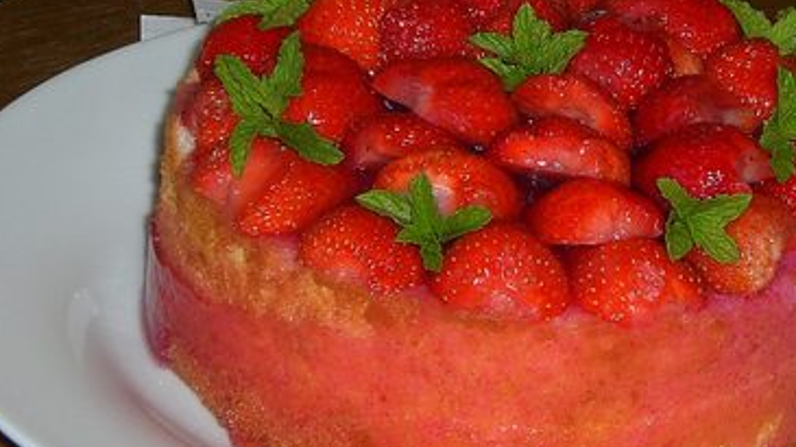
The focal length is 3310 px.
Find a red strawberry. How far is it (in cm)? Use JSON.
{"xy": [454, 182], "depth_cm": 76.0}
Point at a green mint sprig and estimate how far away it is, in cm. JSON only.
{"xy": [271, 107], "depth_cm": 78.7}
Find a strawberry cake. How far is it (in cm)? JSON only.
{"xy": [511, 225], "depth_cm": 75.6}
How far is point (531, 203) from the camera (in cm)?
77.4
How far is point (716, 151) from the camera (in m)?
0.78
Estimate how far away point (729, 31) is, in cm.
84.7
